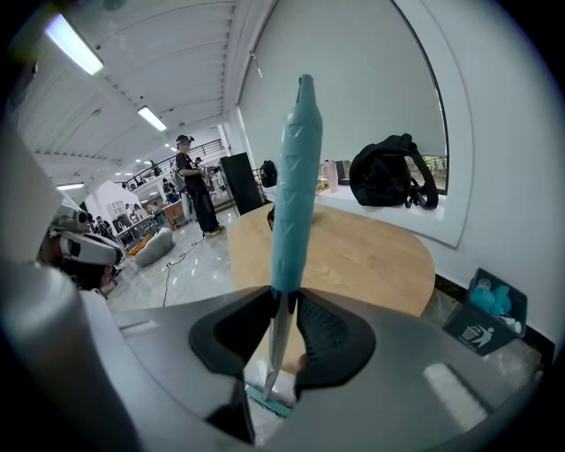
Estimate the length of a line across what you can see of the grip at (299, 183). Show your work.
True size ≈ 2.3 cm
Edge pixels: (277, 181), (316, 186)
Apparent size = √((316 - 277)² + (186 - 181)²) = 39 px
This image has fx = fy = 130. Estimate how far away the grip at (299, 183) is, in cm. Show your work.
Distance from the camera = focal length × true size / apparent size = 130 × 2.3 / 39 = 7.7 cm
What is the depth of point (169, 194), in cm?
346.5
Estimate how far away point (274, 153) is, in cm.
198.8
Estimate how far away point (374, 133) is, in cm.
64.0
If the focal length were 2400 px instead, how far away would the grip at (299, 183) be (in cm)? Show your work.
Distance from the camera = focal length × true size / apparent size = 2400 × 2.3 / 39 = 141.5 cm
